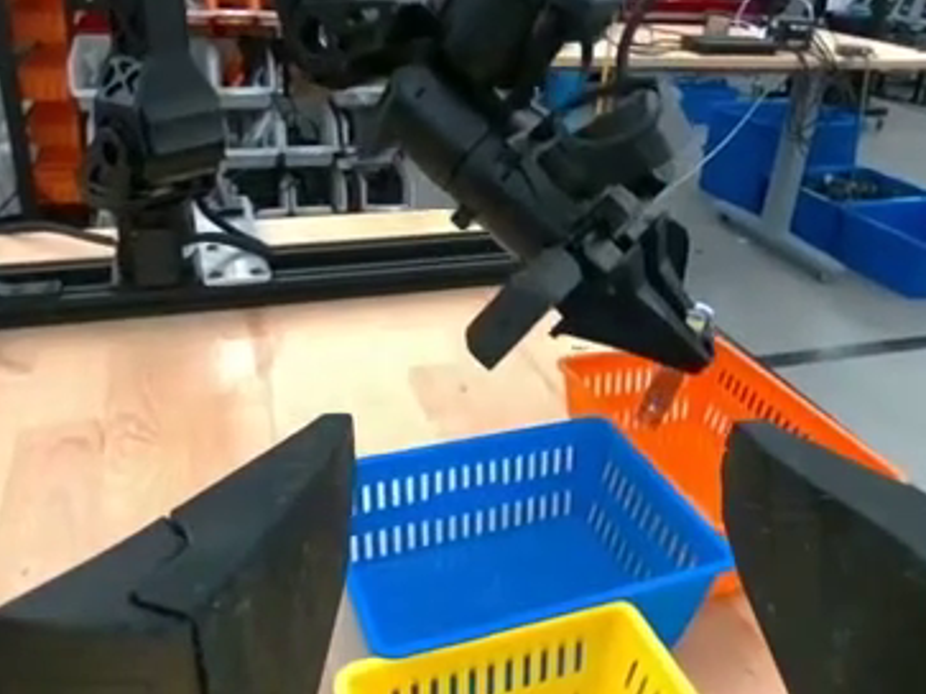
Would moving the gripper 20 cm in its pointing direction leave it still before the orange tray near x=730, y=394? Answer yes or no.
yes
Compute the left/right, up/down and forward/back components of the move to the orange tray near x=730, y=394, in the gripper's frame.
15.4 cm right / 16.6 cm down / 34.4 cm forward
